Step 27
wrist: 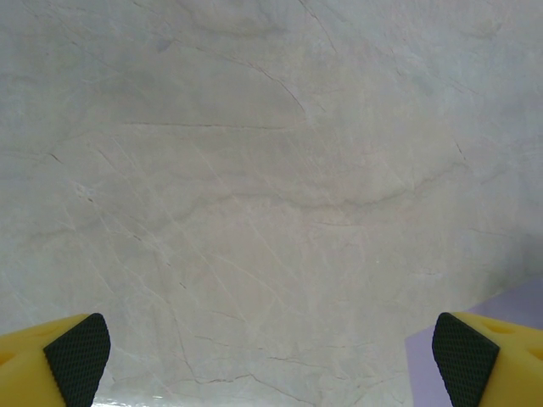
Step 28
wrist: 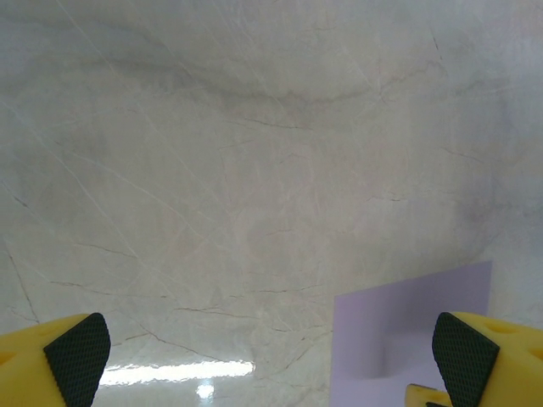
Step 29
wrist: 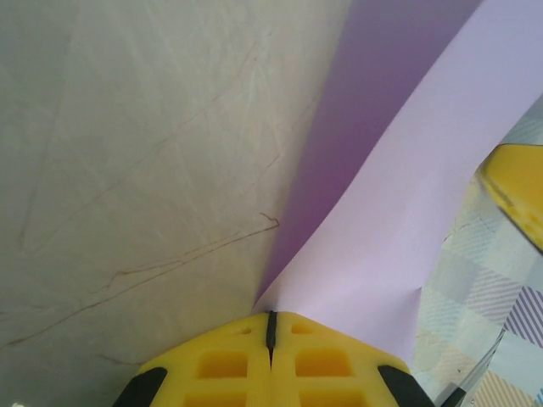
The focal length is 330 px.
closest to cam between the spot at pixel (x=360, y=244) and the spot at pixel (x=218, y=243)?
The spot at pixel (x=218, y=243)

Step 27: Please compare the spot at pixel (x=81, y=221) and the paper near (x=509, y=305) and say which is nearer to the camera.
The spot at pixel (x=81, y=221)

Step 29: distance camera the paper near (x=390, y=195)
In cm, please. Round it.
10 centimetres

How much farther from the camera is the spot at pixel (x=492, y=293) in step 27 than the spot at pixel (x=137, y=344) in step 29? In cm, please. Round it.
25 centimetres

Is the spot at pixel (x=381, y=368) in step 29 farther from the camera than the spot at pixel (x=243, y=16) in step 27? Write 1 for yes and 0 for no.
0

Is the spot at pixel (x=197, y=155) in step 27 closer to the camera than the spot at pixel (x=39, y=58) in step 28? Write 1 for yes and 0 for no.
0

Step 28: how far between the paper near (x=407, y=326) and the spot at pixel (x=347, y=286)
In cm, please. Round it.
8 centimetres

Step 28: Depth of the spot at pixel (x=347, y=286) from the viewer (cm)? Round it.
21 centimetres

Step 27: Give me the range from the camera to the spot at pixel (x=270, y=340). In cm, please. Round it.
22 centimetres

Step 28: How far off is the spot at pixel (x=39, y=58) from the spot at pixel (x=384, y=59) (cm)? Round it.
19 centimetres

